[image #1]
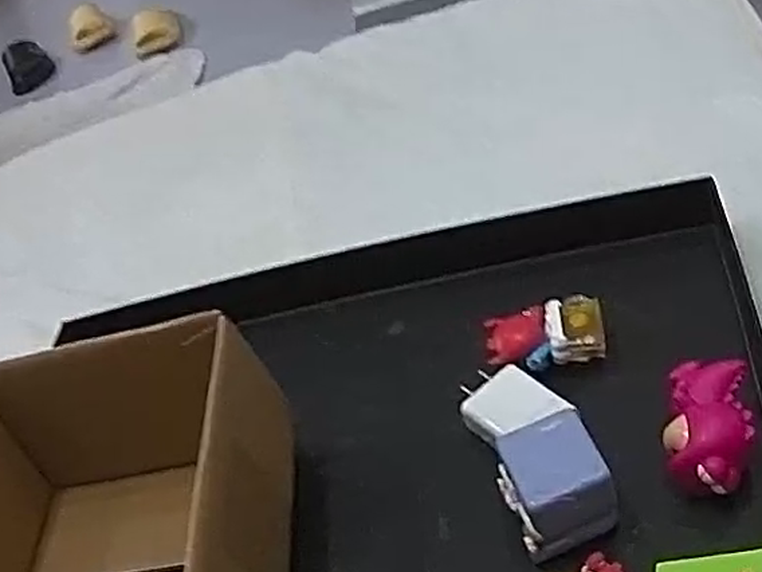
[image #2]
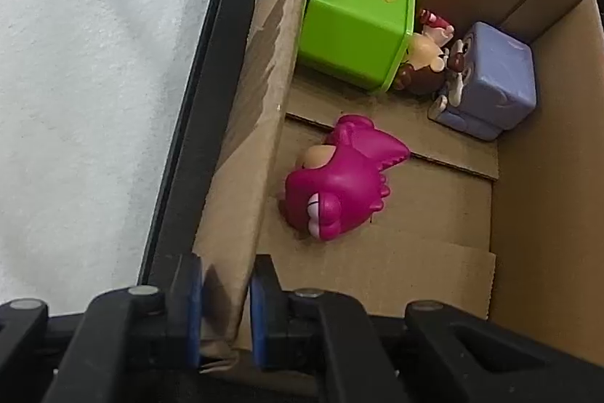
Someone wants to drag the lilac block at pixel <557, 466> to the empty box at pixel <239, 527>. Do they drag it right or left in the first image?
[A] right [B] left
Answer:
[B] left
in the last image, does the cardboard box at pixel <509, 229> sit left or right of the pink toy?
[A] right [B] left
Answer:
[A] right
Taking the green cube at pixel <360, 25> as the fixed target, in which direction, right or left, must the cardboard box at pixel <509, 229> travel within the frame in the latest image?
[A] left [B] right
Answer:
[A] left
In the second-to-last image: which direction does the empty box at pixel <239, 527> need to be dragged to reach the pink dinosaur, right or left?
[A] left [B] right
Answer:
[B] right
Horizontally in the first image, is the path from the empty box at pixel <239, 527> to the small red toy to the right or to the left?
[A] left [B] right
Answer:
[B] right
